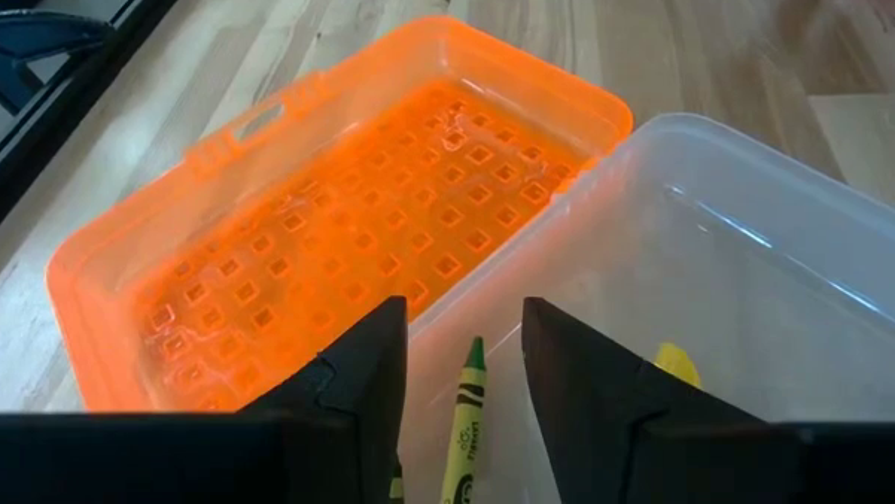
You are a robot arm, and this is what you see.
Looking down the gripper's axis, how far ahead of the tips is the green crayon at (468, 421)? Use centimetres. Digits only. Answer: 2.7
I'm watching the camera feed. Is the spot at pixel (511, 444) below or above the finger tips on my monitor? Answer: below
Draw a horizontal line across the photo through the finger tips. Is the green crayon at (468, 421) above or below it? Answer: below
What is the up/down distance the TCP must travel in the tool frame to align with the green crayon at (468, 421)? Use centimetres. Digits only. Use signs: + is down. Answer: 5.1
